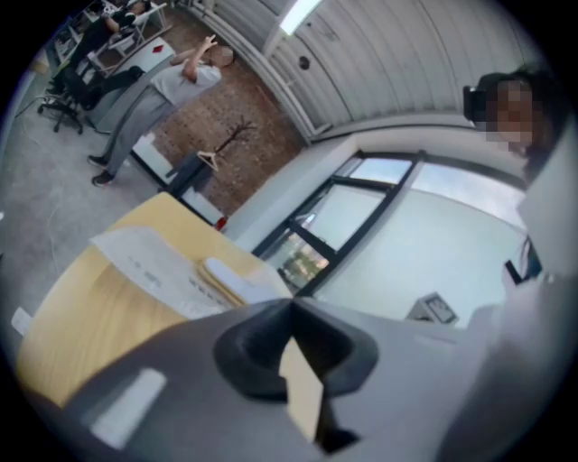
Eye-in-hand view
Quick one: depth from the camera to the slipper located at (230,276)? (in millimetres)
278

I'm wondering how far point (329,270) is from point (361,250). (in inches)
11.9

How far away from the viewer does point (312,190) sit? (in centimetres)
167.9

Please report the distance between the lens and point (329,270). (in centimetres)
90.6

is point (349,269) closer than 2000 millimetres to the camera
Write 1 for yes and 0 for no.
1

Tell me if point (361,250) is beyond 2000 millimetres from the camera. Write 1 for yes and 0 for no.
0

